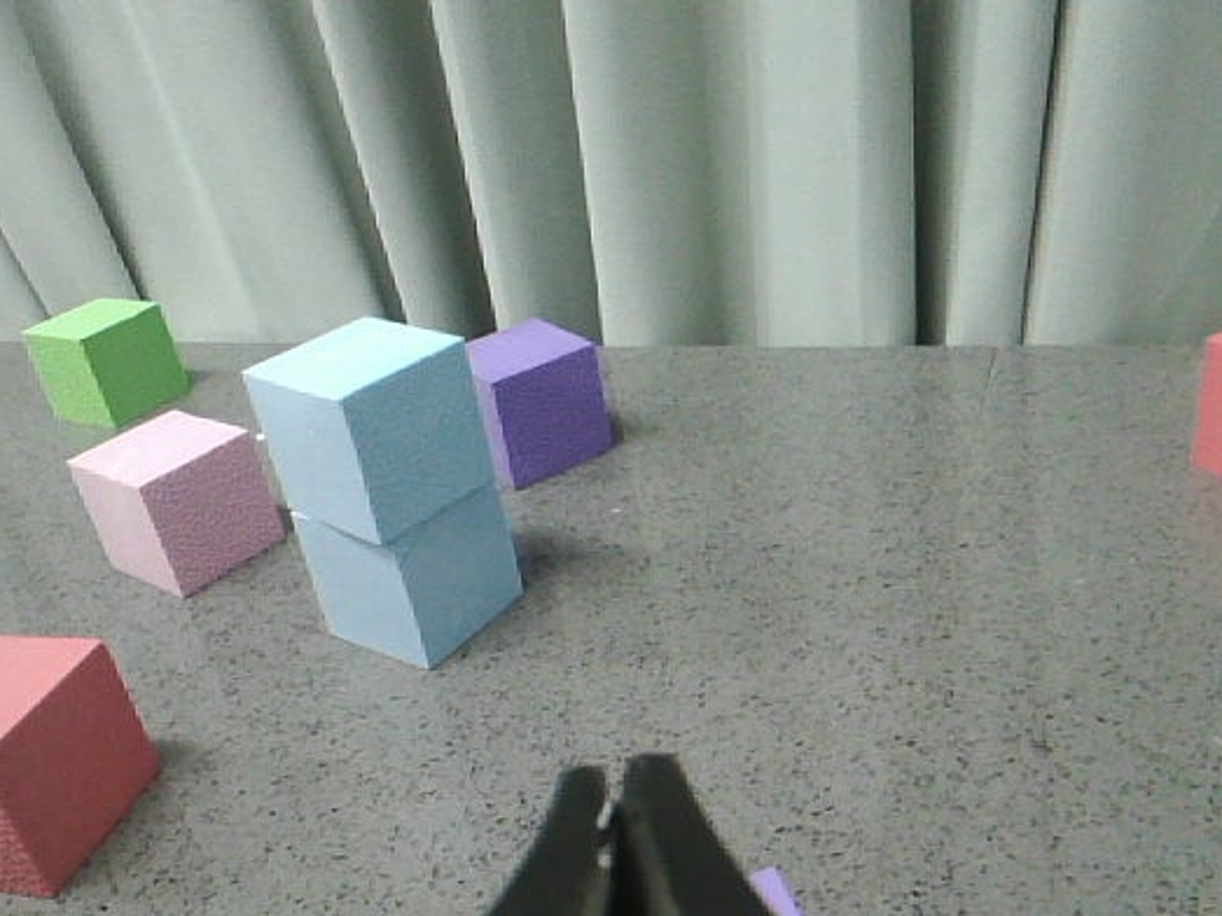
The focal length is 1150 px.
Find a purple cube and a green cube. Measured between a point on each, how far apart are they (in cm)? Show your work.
Purple cube: pixel (538, 379), depth ≈ 56.0 cm
Green cube: pixel (106, 363), depth ≈ 71.0 cm
Offset in the image plane ≈ 27.6 cm
Depth offset = 71.0 - 56.0 = 15.0 cm
Total distance = √(offset in the image plane² + depth offset²) = √(27.6² + 15.0²) = 31.4 cm
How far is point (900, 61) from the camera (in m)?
0.590
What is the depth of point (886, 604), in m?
0.450
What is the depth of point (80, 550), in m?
0.587
